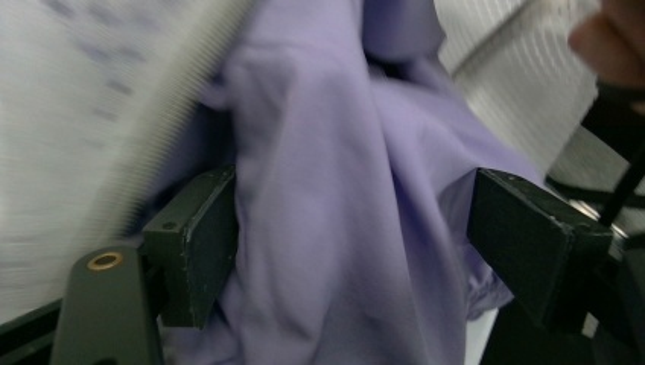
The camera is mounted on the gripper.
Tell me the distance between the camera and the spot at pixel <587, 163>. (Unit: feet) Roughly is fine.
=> about 4 feet
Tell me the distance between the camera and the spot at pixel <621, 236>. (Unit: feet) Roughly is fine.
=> about 4 feet
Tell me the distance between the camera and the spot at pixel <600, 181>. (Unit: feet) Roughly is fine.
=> about 4 feet
